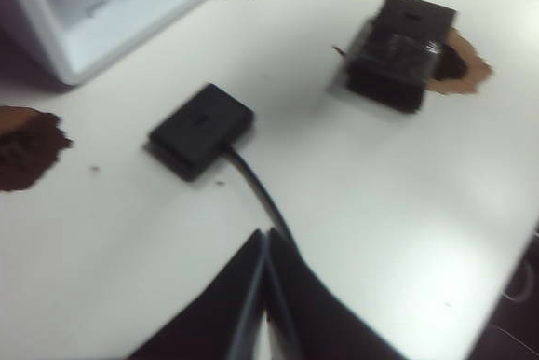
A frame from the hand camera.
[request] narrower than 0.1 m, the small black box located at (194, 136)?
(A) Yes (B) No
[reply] A
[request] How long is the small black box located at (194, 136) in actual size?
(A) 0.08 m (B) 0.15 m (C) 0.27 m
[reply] A
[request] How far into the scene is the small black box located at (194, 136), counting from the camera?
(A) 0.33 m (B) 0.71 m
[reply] A
